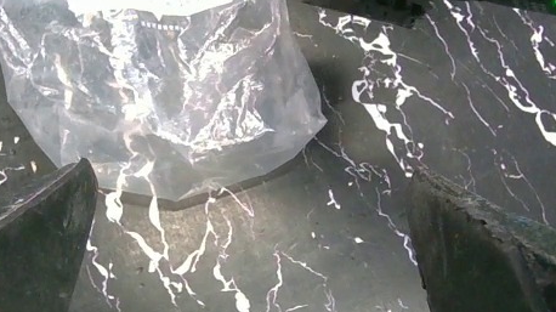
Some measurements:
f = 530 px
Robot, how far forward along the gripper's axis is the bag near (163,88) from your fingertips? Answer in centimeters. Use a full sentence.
Along the tool axis, the bag near (163,88) sits beyond the tool tip by 16.9 cm.
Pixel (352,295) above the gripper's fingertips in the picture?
No.
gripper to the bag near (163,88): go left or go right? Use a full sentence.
Compared with the jaws, the bag near (163,88) is off to the left.
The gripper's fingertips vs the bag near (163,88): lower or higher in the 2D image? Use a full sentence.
In the 2D image, the gripper's fingertips appear lower than the bag near (163,88).
